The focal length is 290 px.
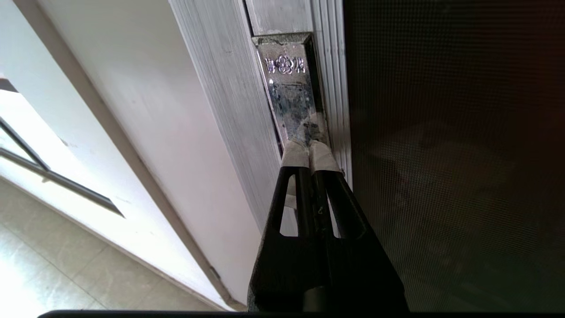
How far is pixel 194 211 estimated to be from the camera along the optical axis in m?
0.931

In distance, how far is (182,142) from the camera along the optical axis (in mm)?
680

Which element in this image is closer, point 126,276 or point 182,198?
point 182,198

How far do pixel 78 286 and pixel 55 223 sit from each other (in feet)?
2.365

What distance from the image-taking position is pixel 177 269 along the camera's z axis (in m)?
1.477

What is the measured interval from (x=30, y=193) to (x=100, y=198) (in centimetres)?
151.8

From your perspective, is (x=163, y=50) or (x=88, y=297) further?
(x=88, y=297)

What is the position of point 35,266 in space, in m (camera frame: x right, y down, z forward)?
(-1.770, 0.738, 2.001)

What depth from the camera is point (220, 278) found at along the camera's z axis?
51.54 inches

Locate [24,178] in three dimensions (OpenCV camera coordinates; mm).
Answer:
(-2066, 123, 2239)

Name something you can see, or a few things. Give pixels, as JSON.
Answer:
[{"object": "chrome latch plate", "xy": [288, 88]}]

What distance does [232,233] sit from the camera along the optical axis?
87.4 centimetres

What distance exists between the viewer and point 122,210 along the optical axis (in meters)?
1.274

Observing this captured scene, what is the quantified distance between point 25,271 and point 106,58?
2226mm

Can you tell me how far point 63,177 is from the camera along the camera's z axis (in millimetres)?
1810

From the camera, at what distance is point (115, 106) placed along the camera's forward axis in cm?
74.8

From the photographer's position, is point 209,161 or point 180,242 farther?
point 180,242

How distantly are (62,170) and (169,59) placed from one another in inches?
67.22
